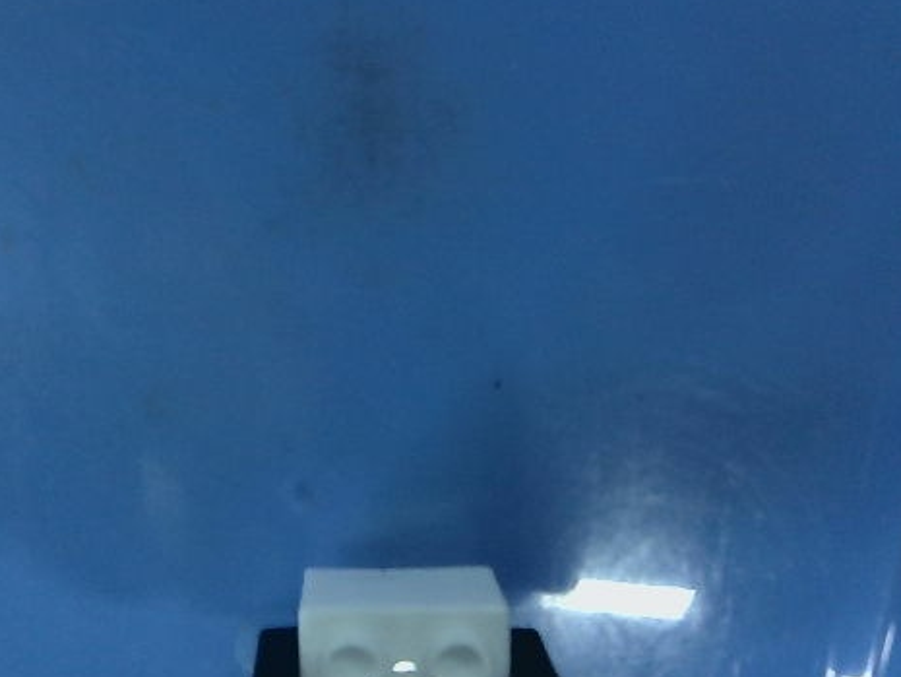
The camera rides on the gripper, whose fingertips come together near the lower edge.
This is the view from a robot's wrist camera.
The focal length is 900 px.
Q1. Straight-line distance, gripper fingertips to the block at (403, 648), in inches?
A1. I'd put it at 1.0 inches.

